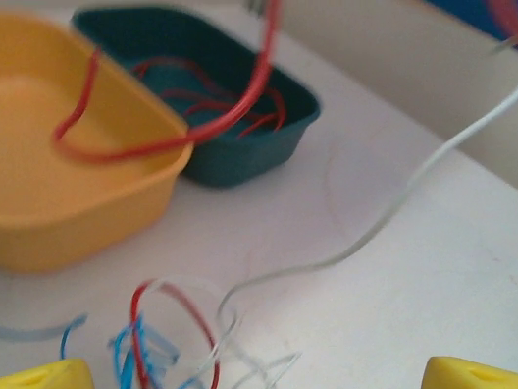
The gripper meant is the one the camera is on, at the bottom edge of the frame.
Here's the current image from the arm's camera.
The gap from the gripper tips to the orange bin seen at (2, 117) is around 353 mm.
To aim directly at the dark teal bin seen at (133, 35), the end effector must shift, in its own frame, up.
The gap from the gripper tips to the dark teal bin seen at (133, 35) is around 448 mm.
